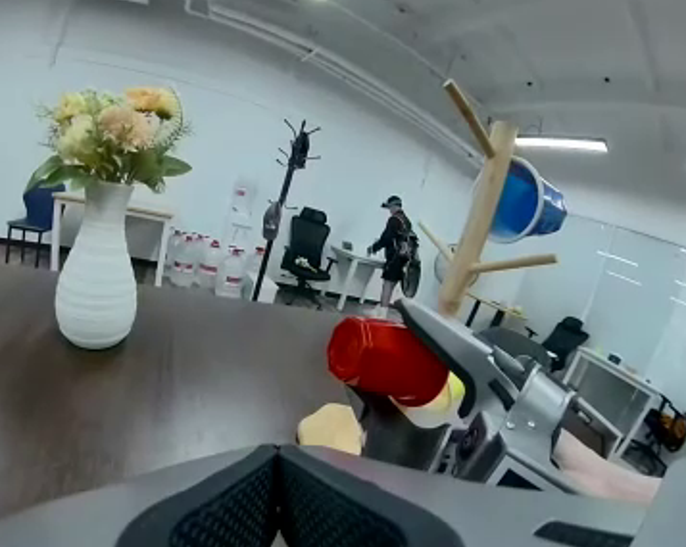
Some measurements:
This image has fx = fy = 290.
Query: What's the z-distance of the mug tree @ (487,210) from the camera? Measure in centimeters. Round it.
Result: 23 cm
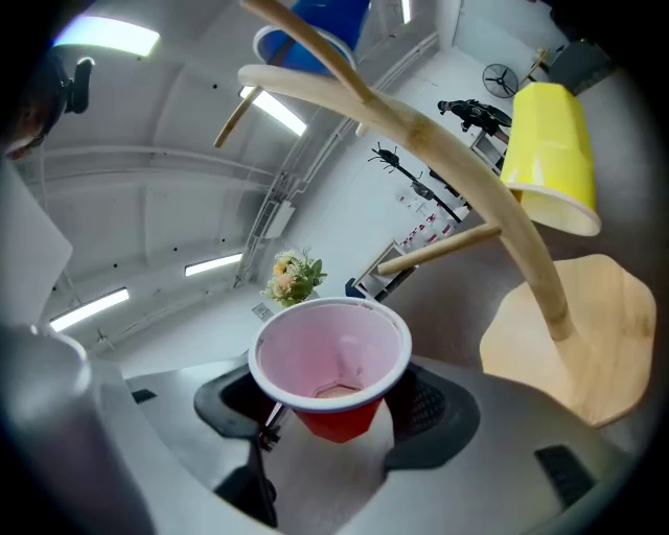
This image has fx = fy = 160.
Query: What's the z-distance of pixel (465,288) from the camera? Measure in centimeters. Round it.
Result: 21 cm
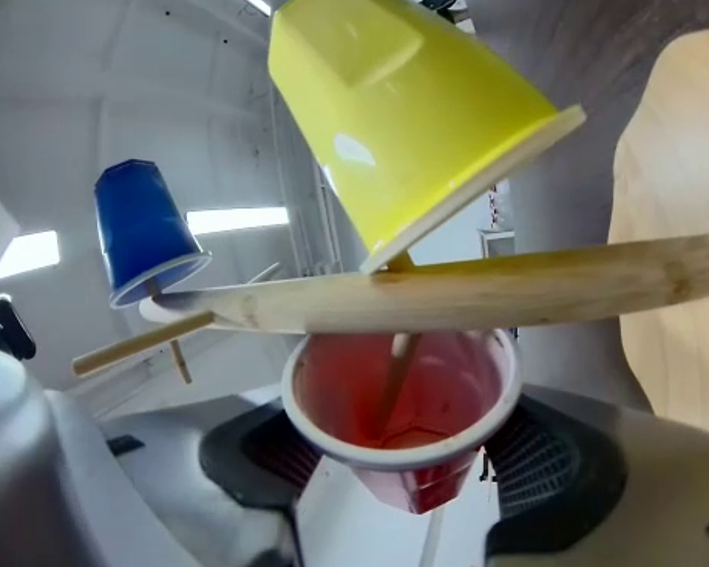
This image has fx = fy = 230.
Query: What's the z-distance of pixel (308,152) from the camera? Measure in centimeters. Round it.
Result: 338 cm
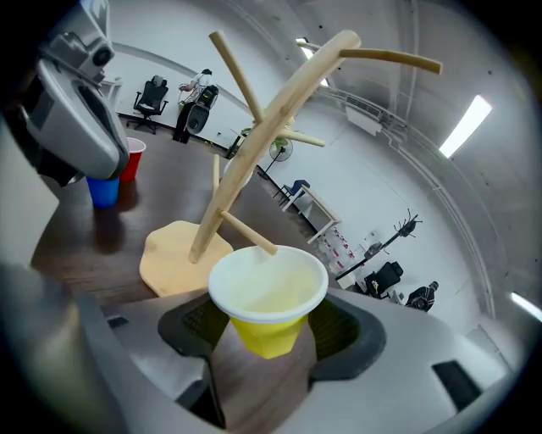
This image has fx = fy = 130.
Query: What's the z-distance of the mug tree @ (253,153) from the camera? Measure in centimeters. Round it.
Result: 9 cm
